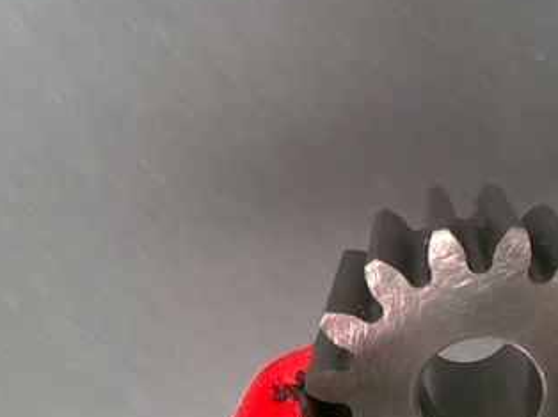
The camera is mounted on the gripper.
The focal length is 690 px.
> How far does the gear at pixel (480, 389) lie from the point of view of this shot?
3.5 in.
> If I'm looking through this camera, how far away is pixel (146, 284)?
6.1 in.
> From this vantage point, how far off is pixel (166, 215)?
5.8 in.
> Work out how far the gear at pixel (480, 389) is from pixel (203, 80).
3.0 in.
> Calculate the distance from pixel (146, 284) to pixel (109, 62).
1.9 in.
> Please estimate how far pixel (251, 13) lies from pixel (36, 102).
1.7 in.
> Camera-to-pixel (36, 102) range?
5.4 in.
